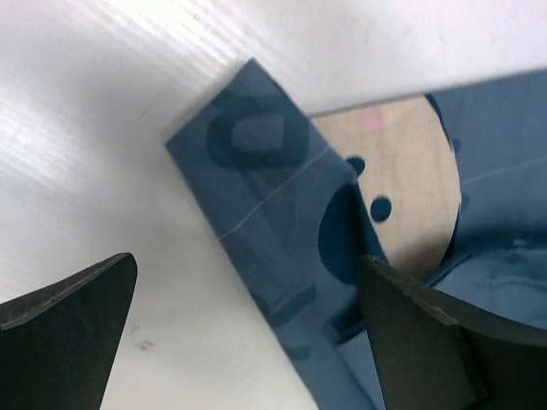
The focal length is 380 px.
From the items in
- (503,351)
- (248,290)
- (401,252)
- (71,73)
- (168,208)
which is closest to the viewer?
(503,351)

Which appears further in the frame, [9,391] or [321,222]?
[321,222]

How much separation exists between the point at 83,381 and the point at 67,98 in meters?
0.107

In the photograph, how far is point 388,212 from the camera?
20.7cm

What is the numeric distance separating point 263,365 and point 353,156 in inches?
5.17

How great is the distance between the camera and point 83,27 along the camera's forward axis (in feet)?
0.464

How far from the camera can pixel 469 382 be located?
7.0 cm

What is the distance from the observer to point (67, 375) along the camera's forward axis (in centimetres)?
9.4

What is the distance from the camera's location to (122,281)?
0.132 meters

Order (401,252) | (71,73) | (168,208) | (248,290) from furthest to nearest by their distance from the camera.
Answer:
(401,252) → (248,290) → (168,208) → (71,73)

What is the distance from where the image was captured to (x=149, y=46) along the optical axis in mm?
150

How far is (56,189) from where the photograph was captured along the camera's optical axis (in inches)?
6.17

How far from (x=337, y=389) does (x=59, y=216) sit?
18.7 centimetres

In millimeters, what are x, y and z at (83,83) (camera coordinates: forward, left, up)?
(147, 76, 48)

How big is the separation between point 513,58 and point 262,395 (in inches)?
9.24

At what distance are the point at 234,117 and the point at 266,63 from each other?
2.7 centimetres

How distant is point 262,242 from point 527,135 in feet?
0.533

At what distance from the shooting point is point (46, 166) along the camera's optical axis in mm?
153

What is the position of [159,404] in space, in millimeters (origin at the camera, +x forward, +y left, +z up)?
(208, 66, -115)

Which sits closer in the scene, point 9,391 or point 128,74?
point 9,391

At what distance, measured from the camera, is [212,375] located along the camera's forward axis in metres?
0.211

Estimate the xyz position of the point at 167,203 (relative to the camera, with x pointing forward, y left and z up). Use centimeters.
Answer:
(17.2, 4.9, 0.1)
